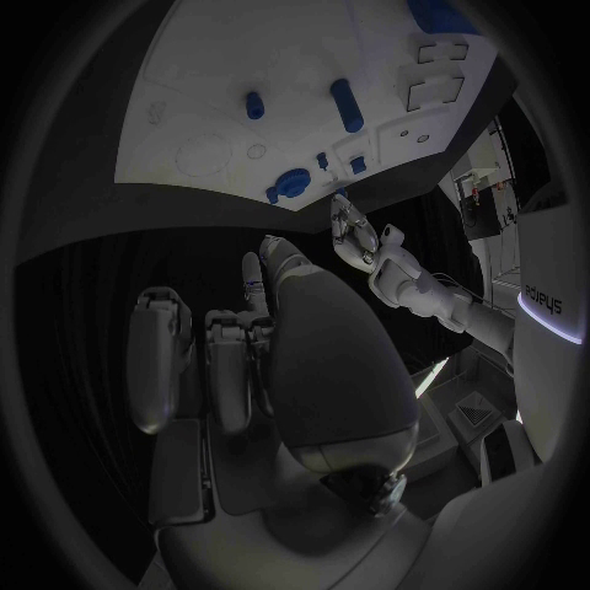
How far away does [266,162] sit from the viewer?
192mm

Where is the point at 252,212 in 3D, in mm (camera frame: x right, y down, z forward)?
(-83, -143, 338)

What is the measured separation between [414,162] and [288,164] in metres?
0.298

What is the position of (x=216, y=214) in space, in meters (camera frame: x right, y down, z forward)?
(-0.140, -0.121, 0.281)

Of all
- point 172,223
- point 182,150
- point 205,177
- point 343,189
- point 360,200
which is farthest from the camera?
point 360,200

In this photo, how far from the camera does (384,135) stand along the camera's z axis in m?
0.168

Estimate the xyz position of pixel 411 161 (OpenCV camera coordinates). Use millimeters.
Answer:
(258, -228, 256)

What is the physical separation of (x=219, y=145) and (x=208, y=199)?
10.3 cm

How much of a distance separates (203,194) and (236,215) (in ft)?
0.399

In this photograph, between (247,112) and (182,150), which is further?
(182,150)

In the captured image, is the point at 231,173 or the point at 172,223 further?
the point at 172,223

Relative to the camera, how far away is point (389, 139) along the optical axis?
17.6 cm

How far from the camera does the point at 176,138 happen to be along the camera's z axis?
10.0 cm

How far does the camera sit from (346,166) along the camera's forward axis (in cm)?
24.3

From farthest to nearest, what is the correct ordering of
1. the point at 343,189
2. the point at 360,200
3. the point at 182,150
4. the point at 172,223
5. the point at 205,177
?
the point at 360,200
the point at 343,189
the point at 172,223
the point at 205,177
the point at 182,150

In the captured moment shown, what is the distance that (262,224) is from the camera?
0.433m

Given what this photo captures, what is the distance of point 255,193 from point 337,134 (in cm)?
15.3

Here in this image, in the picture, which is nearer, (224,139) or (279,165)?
(224,139)

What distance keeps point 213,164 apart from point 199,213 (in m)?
0.115

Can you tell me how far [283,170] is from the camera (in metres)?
0.221

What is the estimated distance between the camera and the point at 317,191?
32.9cm

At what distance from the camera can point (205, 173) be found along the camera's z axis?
0.165 meters

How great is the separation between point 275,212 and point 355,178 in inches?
7.67
